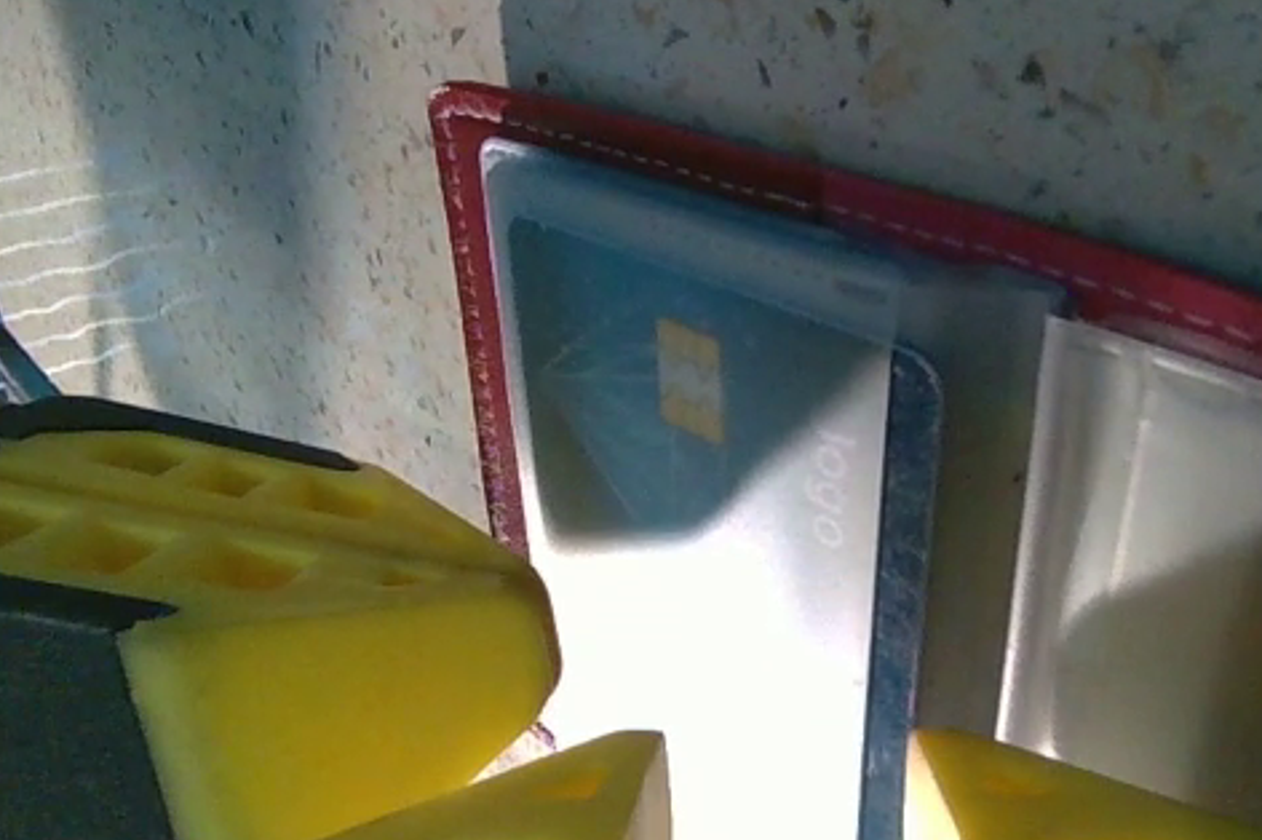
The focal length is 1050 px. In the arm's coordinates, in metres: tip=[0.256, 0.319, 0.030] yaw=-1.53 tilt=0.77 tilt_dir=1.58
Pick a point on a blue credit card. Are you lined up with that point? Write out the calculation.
Blue credit card: at (691, 466)
Going straight down, the gripper lands at: (852, 730)
Error right in the picture ≈ -0.019 m
Error up in the picture ≈ 0.021 m
Picture right, in the arm's axes = (cos(yaw), sin(yaw)) = (cos(-1.53), sin(-1.53)) = (0.041, -0.999)
Picture up, in the arm's axes = (-sin(yaw), cos(yaw)) = (0.999, 0.041)
Move = error right · picture right + error up · picture up = -0.019 · (0.041, -0.999) + 0.021 · (0.999, 0.041) = (0.020, 0.020) m
Target = tip + move = (0.256, 0.319) + (0.020, 0.020) = (0.276, 0.339) m
Distance to move = √(0.020² + 0.020²) = 0.028 m
Lined up (within 0.02 m)? 0.028 ≥ 0.02, so no
